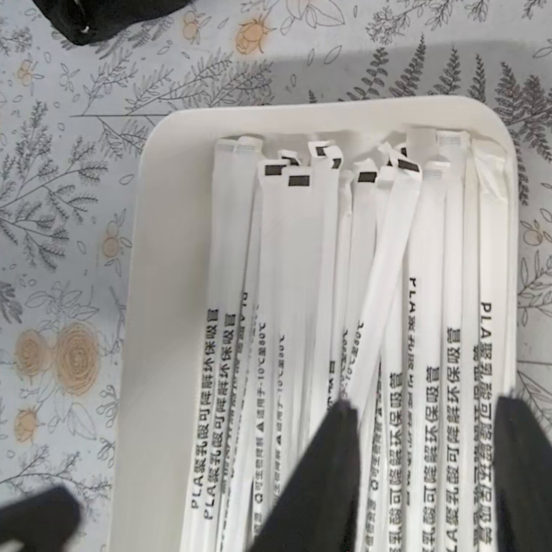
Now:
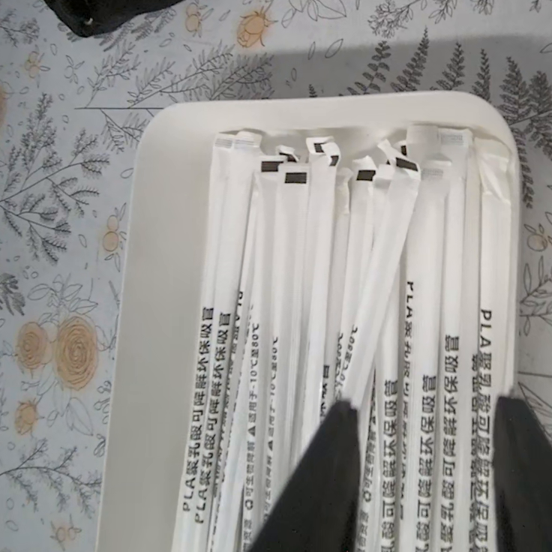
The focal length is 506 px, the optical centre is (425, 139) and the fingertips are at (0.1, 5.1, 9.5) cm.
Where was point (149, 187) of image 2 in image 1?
[152, 192]
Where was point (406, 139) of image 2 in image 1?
[406, 141]
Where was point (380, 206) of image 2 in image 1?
[382, 207]
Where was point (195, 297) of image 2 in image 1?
[200, 299]
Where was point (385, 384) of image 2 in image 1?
[390, 377]
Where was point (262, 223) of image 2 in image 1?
[265, 225]
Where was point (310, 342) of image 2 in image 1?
[316, 339]
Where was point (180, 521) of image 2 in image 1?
[188, 518]
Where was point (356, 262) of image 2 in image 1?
[359, 261]
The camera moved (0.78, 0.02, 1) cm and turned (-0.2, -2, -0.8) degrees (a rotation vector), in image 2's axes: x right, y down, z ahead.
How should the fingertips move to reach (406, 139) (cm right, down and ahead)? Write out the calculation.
In image 1: (406, 141)
Lens distortion: small
With the camera's turn undone = (406, 141) rotated by (0.2, 2, 0.8) degrees = (424, 139)
Parallax in x = 424 - 406 = 18 px
Pixels from centre = 424 - 425 = -1 px
Depth = (focal length · move right - pixels from centre · move ahead) / parallax = (506 · 0.78 - (-1) · 1) / 18 = (394.68 - (-1)) / 18 = 395.68 / 18 = 22.0 cm
Right of the camera = (x - centre x) · depth / focal length = (406 - 425) · 22.0 / 506 = -0.8 cm
Down from the camera = (y - centre y) · depth / focal length = (139 - 139) · 22.0 / 506 = 0.0 cm
Offset = (right, down, depth) - fingertips = (-0.8, 0.0, 22.0) - (0.1, 5.1, 9.5) = (-0.9, -5.1, 12.5) cm
Between the fingers? no
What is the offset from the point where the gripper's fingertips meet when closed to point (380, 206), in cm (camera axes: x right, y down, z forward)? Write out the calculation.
In image 1: (382, 207)
Lens distortion: small
With the camera's turn undone = (382, 207) rotated by (0.2, 2, 0.8) degrees = (399, 205)
Parallax in x = 399 - 380 = 19 px
Pixels from centre = 399 - 425 = -26 px
Depth = (focal length · move right - pixels from centre · move ahead) / parallax = (506 · 0.78 - (-26) · 1) / 19 = (394.68 - (-26)) / 19 = 420.68 / 19 = 22.1 cm
Right of the camera ≈ -2.0 cm
Down from the camera ≈ 2.7 cm
Offset = (right, down, depth) - fingertips = (-2.0, 2.7, 22.1) - (0.1, 5.1, 9.5) = (-2.1, -2.4, 12.6) cm
Between the fingers? no
